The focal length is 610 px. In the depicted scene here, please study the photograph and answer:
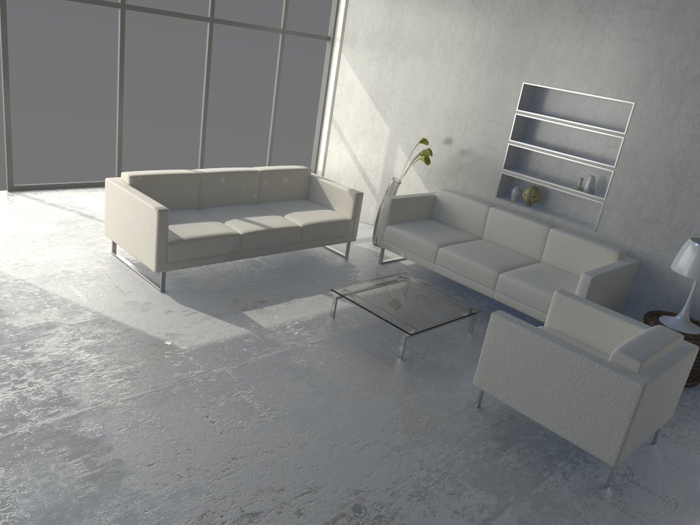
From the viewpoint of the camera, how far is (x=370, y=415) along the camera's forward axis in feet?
10.3

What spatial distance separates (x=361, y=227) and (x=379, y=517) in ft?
13.2

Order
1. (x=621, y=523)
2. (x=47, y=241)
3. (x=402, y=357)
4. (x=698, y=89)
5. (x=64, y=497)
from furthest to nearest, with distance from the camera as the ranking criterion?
1. (x=47, y=241)
2. (x=698, y=89)
3. (x=402, y=357)
4. (x=621, y=523)
5. (x=64, y=497)

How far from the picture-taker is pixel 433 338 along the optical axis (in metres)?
4.09

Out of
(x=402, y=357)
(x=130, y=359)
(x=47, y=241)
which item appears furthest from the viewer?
(x=47, y=241)

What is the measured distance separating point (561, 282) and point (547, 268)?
30 cm

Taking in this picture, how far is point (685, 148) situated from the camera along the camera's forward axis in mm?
4190

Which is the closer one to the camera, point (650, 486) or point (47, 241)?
point (650, 486)

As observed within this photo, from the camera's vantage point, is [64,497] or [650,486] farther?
[650,486]

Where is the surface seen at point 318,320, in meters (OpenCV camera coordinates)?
(-0.21, 0.39, 4.08)

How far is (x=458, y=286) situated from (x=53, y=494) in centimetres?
349

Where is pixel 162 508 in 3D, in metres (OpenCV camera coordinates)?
(-0.72, 0.95, 2.34)

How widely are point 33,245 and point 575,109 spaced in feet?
14.3

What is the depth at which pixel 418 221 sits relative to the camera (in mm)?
5402

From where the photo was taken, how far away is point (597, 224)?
185 inches

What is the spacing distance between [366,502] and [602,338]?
1.70 metres

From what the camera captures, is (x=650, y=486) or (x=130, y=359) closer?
(x=650, y=486)

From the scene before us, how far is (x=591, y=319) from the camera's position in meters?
3.43

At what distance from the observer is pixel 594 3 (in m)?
4.50

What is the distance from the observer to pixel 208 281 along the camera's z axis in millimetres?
4400

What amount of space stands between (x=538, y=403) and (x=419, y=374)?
31.5 inches

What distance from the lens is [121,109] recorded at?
6039 millimetres

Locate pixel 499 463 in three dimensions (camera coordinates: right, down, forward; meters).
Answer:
(0.72, 0.97, 2.92)
